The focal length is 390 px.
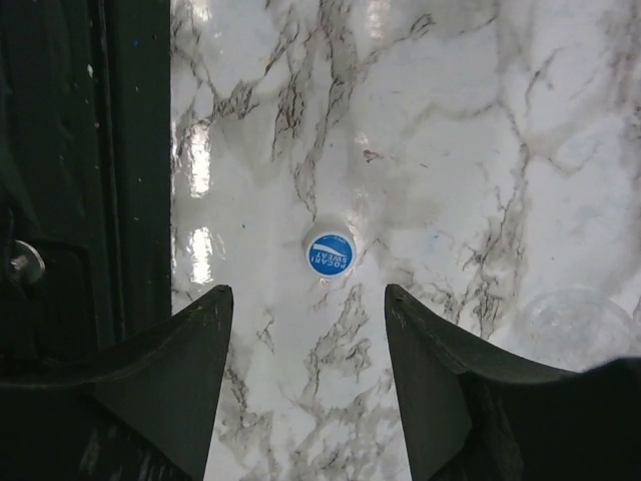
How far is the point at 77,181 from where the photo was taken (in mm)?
216

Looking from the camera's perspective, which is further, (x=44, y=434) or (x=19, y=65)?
(x=19, y=65)

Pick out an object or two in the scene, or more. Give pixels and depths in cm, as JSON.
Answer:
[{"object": "blue cap", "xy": [331, 254], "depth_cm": 22.1}]

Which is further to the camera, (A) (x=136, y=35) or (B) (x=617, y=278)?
(B) (x=617, y=278)

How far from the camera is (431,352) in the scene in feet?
0.275

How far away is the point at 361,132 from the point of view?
21.3 cm

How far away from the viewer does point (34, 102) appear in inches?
7.84

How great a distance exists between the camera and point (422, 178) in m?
0.224

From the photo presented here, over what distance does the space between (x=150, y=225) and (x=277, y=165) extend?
3.30 inches

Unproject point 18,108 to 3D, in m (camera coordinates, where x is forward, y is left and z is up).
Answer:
(0.199, 0.156, 0.069)

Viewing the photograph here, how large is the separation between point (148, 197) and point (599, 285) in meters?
0.290

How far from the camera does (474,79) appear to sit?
8.13 inches

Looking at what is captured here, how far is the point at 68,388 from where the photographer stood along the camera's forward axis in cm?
5.7

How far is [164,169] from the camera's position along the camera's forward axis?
21.7cm

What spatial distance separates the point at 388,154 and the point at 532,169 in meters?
0.086

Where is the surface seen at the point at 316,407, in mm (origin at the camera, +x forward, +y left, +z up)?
(281, 4, -118)

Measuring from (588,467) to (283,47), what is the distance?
20.3 cm

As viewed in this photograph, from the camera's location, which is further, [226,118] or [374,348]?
[374,348]
